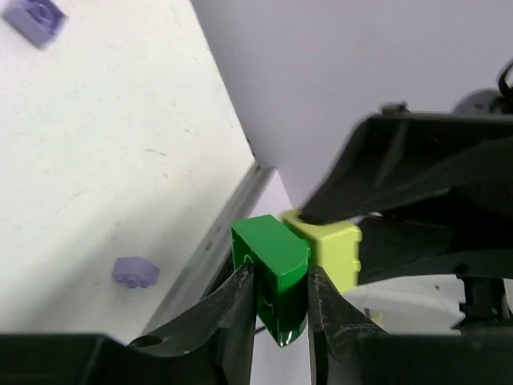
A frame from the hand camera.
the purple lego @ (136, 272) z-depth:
14.4 inches
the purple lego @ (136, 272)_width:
1.7 inches
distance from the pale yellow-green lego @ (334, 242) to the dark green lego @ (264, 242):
1.2 inches
